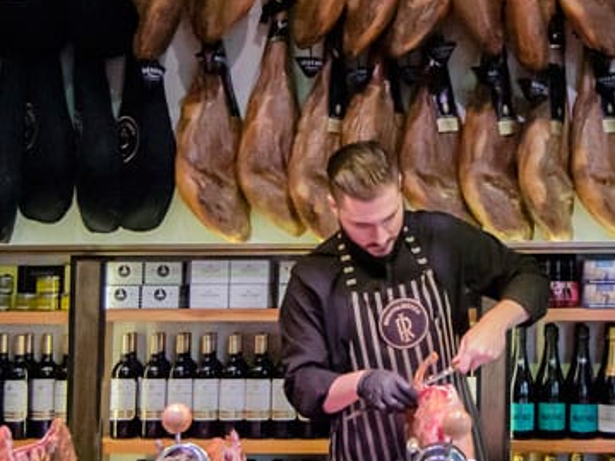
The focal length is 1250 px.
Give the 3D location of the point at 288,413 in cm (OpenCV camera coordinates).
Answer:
(-6, 60, 409)

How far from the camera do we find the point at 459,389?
3.15 meters

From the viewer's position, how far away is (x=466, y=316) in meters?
3.41

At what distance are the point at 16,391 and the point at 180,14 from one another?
1354 mm

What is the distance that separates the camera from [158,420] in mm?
4156

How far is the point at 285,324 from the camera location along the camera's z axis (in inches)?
128

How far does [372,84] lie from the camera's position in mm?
4051

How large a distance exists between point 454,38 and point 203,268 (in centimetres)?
115

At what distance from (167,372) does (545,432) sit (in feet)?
4.22

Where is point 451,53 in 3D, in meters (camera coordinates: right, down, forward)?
(0.47, -0.58, 4.08)

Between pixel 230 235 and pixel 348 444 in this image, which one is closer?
pixel 348 444

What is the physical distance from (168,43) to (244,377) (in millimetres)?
1131

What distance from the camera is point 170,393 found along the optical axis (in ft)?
13.5

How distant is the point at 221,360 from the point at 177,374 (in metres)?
0.18

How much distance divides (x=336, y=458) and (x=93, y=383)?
124 centimetres

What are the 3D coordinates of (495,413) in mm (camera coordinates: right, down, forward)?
(596, 582, 3914)

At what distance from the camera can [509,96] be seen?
4014 millimetres

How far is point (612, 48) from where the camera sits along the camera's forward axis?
3.91m

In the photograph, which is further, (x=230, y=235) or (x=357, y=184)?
(x=230, y=235)

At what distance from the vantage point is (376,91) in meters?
4.04

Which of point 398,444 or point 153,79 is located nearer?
point 398,444
